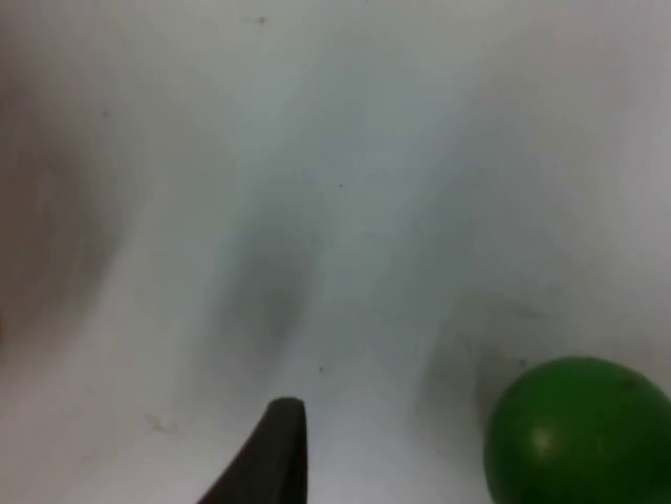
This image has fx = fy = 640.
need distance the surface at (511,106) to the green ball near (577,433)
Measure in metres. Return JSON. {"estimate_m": 0.092}
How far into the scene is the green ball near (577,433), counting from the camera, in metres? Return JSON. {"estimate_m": 0.128}
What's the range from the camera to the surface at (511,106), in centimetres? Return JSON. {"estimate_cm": 17.8}
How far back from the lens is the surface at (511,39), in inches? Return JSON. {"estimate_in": 7.1}
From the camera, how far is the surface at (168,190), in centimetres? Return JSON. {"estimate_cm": 17.6}
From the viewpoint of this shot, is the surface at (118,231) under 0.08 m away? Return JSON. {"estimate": false}
